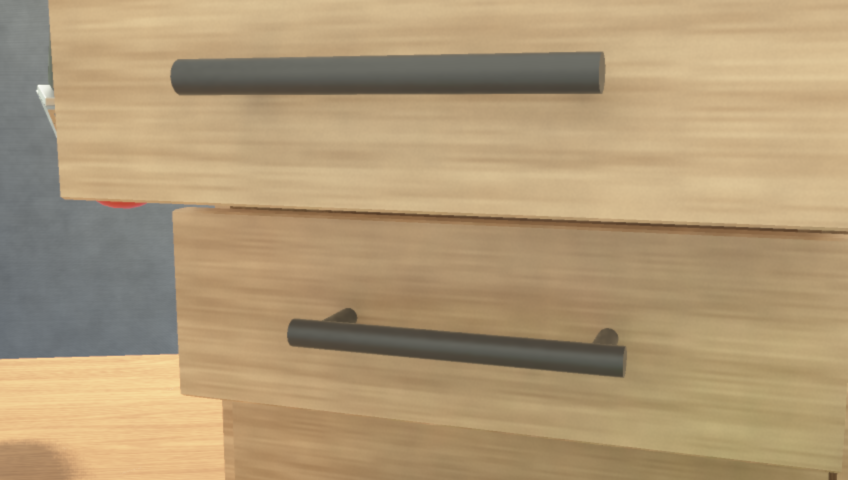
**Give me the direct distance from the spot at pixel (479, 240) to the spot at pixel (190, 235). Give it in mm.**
I'd say 131 mm.

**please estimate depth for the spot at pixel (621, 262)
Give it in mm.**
The depth is 343 mm.

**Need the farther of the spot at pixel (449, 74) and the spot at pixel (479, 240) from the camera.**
The spot at pixel (479, 240), I'd say.

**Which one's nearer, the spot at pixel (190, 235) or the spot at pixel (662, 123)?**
That's the spot at pixel (662, 123).

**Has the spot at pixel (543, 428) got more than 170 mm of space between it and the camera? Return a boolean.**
True

